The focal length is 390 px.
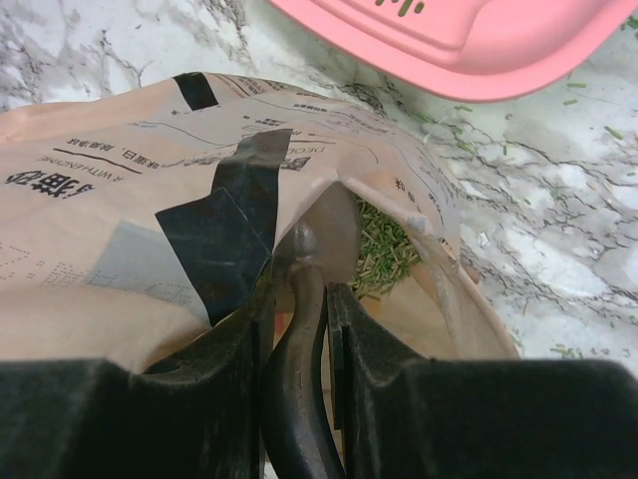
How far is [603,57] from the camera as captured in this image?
0.25 m

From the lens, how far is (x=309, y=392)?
0.09 meters

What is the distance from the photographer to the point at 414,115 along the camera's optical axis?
0.29m

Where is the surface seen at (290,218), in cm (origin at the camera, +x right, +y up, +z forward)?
(-0.8, 0.7, 11.1)

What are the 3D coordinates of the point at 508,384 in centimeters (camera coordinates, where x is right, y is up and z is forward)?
(1.6, -1.2, 3.3)

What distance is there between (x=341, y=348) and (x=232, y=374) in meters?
0.03

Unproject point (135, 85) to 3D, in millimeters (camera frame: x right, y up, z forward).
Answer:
(-163, 136, 340)

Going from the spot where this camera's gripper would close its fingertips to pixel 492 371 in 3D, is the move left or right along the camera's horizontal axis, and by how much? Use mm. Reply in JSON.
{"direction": "right", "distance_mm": 22}

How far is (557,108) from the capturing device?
0.864 ft

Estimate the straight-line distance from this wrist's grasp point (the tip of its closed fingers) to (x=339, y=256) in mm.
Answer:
23

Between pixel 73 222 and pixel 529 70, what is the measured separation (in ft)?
0.68

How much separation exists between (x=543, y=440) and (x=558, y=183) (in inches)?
11.18

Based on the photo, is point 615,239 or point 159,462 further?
point 615,239

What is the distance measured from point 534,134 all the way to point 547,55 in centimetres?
9.1

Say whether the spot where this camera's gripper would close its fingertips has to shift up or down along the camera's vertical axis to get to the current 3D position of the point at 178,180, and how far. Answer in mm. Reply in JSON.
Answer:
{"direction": "up", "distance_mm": 36}

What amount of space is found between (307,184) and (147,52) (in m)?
0.30

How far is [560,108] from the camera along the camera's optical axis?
0.863ft

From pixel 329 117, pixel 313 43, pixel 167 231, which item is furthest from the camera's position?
pixel 313 43

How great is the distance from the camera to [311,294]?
0.13m

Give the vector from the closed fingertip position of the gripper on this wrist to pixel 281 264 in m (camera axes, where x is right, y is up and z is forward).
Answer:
(-0.008, 0.009, 0.001)

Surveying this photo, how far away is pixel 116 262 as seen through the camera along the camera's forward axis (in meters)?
0.10

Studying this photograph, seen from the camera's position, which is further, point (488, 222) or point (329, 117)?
point (488, 222)

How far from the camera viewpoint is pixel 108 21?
34.1 centimetres

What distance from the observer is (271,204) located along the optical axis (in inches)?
4.38

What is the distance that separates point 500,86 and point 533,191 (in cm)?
10.4

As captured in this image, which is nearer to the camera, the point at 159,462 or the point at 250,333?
the point at 159,462

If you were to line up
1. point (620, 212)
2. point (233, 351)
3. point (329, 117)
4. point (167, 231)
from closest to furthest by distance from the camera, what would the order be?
point (233, 351) < point (167, 231) < point (329, 117) < point (620, 212)
